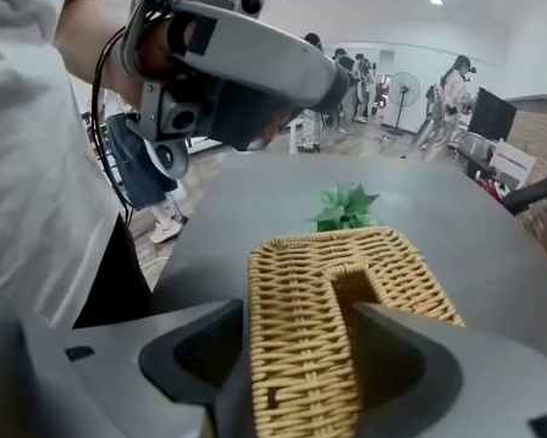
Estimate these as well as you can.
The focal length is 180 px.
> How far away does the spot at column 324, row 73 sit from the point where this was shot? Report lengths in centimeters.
Approximately 6.9 cm
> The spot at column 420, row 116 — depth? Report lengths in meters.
Approximately 3.470 m
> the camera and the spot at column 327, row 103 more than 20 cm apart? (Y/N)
N
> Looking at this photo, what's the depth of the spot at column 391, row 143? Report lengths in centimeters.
Approximately 313.4 cm
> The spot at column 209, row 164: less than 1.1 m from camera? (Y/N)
N
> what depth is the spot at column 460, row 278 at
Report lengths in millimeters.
Approximately 187 mm
